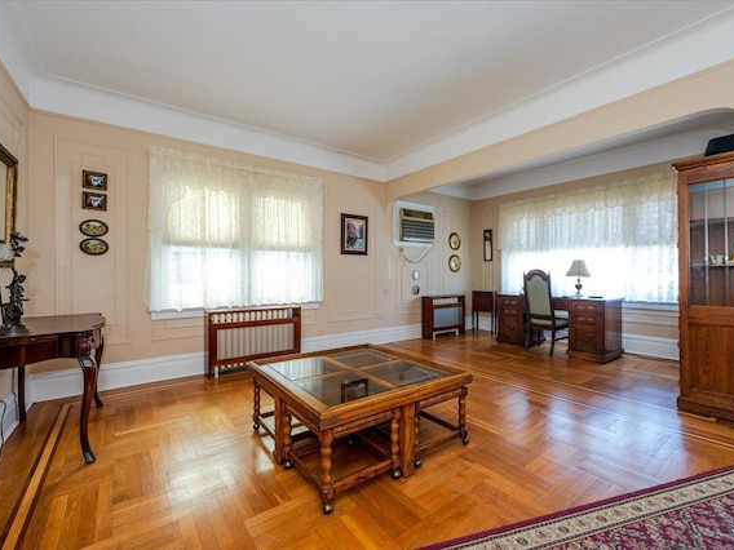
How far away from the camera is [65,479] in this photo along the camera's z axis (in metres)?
1.86

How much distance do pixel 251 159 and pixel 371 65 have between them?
6.54 ft

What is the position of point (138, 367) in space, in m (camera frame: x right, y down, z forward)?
(-2.34, 0.95, 3.43)

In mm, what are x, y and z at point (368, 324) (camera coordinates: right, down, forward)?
(23, 780, 5343)

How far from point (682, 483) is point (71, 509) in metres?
3.15

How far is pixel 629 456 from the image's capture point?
7.11 feet

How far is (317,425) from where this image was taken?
163cm

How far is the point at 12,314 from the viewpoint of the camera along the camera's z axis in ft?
6.50

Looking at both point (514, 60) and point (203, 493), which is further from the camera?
point (514, 60)

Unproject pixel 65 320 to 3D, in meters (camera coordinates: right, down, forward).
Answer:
(-2.22, 0.34, 2.43)

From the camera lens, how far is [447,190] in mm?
6474

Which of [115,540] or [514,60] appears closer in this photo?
[115,540]

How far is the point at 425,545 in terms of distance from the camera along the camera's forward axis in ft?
4.72

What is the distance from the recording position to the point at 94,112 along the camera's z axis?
3228mm

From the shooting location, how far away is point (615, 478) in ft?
6.34

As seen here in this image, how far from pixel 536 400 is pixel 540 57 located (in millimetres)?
2914

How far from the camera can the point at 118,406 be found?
2877mm

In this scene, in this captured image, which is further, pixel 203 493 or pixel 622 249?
pixel 622 249

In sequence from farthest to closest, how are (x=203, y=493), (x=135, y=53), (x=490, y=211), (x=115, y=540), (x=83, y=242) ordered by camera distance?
1. (x=490, y=211)
2. (x=83, y=242)
3. (x=135, y=53)
4. (x=203, y=493)
5. (x=115, y=540)

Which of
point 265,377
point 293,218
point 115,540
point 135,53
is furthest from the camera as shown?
point 293,218

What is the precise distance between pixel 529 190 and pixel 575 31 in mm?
3751

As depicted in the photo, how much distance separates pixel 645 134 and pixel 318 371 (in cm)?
491

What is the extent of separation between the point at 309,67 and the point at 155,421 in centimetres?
313
